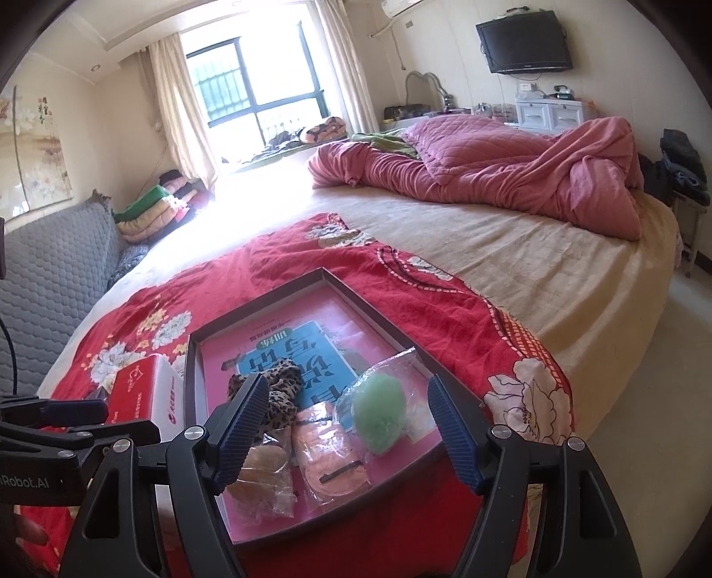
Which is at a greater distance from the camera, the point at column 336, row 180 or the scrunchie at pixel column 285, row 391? point at column 336, row 180
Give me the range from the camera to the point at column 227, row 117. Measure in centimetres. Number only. 264.4
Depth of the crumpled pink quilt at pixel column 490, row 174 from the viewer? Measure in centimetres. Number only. 51.0
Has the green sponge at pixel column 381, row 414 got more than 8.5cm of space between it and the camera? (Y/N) Y
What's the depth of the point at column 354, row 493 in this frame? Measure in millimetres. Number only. 146
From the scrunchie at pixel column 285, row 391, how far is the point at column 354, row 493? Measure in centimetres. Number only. 11.2
